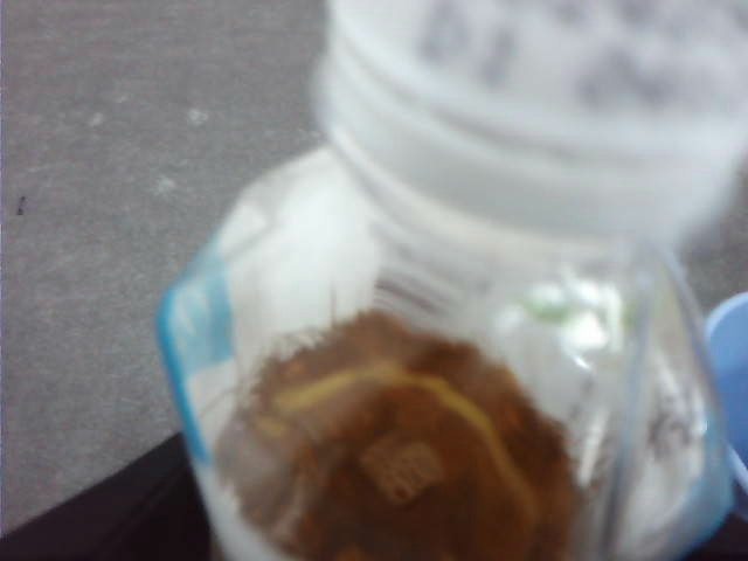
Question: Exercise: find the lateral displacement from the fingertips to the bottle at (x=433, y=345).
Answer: About 1.1 inches to the right, I think.

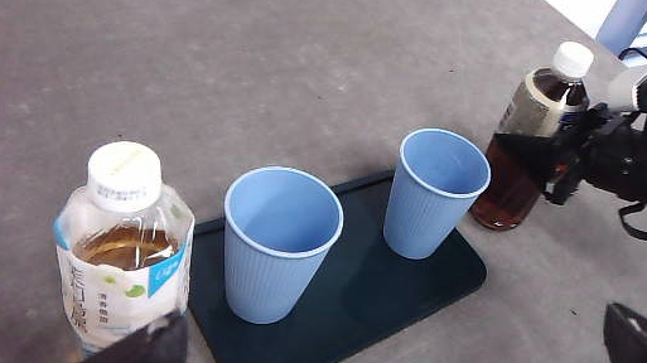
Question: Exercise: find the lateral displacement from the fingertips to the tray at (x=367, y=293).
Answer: About 1.1 inches to the left, I think.

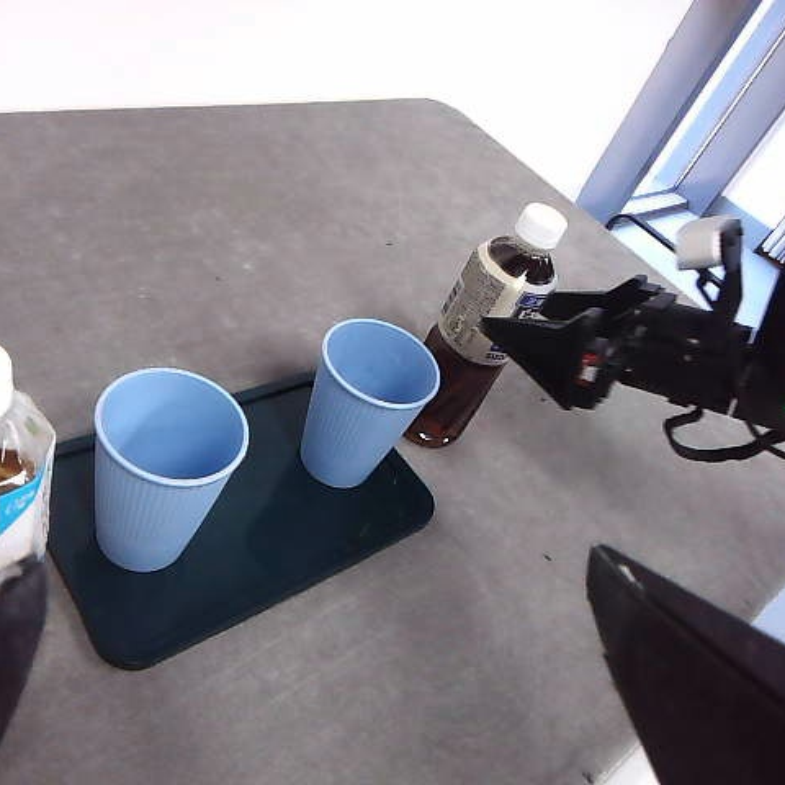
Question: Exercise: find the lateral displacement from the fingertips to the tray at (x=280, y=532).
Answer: About 1.1 inches to the left, I think.

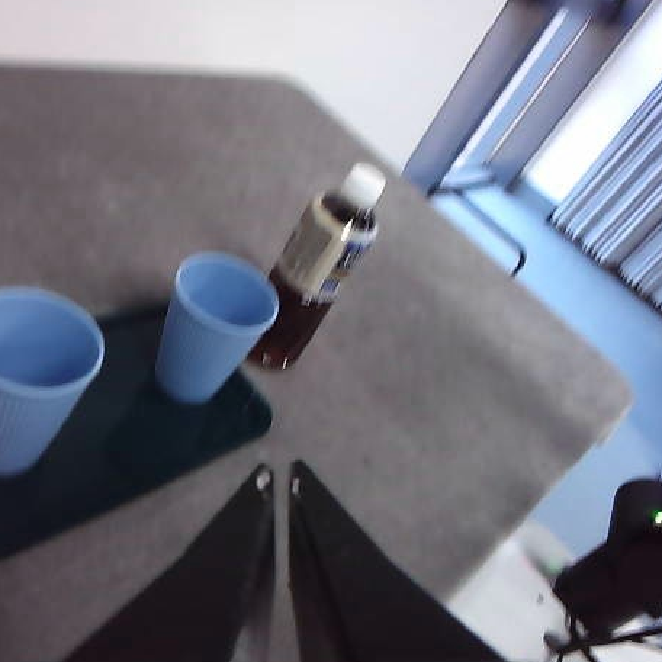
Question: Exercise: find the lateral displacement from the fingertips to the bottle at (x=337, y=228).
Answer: About 1.7 inches to the right, I think.

